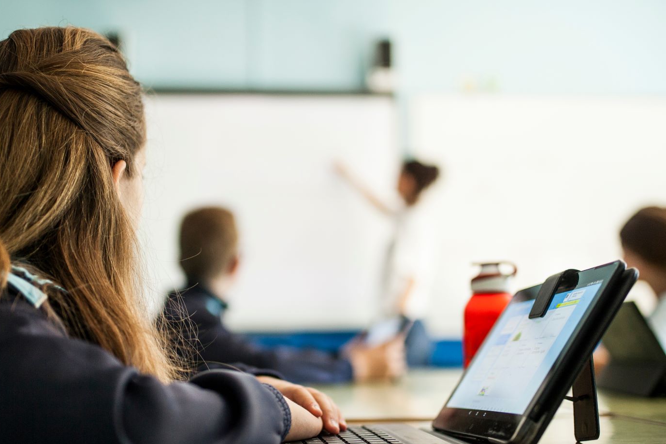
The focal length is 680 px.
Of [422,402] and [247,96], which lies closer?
[422,402]

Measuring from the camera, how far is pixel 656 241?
6.34 feet

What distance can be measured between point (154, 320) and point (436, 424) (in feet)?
1.43

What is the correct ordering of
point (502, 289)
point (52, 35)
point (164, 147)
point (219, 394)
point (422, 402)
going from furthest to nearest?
point (164, 147) → point (422, 402) → point (502, 289) → point (52, 35) → point (219, 394)

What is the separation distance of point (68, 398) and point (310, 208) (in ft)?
9.78

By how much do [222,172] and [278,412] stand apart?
9.47ft

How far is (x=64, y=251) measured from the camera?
0.69 meters

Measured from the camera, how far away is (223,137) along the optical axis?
11.2 feet

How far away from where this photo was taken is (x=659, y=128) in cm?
374

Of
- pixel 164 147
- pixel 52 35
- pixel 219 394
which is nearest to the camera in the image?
pixel 219 394

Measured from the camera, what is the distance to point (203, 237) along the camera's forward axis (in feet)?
6.39

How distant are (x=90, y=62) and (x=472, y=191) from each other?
9.68 ft

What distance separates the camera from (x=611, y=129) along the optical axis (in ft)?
12.2

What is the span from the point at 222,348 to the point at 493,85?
8.43 ft

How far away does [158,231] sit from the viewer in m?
3.34

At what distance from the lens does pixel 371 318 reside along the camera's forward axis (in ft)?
11.2

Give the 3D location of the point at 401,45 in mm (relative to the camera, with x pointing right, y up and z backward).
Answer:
(355, 917, -3624)

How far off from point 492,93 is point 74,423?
135 inches

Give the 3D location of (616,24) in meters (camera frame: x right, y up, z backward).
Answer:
(1.53, 1.06, -3.84)

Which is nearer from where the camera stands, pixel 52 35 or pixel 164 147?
pixel 52 35

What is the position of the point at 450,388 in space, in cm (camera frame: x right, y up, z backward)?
(27, -39, -160)

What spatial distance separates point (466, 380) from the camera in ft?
3.02

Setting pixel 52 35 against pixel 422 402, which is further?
pixel 422 402
